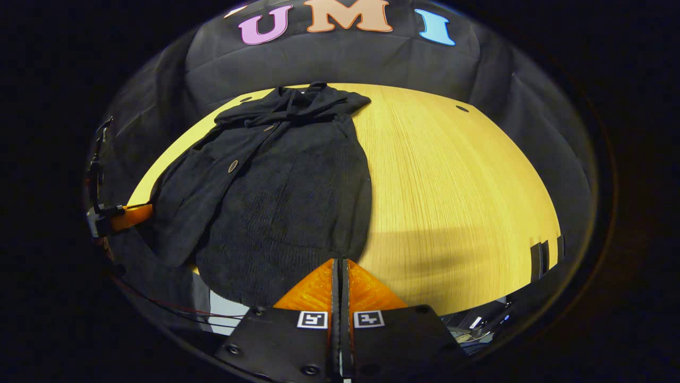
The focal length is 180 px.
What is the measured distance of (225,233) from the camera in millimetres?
157

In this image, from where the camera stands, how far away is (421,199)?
18.5cm

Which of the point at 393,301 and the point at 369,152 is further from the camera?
the point at 369,152

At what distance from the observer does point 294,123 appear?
0.906 feet

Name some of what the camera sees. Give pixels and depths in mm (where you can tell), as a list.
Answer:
- garment [276, 197]
- table [457, 191]: 192 mm

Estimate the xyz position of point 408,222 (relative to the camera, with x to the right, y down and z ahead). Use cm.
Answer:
(7.4, 1.6, 16.8)

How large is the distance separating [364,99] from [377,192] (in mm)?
320

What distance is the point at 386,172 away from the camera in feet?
0.701

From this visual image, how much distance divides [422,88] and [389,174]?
29.07 inches

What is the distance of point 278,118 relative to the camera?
269 mm

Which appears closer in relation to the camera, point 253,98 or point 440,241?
point 440,241

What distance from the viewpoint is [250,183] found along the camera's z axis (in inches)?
7.65

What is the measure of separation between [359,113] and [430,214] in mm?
294

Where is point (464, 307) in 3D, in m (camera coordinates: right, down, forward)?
(0.126, 0.110, 0.108)

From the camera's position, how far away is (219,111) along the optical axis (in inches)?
17.91

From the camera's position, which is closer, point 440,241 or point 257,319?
point 257,319

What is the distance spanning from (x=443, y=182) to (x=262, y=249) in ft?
0.773

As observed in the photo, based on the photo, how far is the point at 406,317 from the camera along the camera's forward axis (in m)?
0.061
